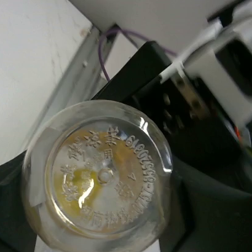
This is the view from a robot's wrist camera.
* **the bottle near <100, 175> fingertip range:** 5.6 centimeters
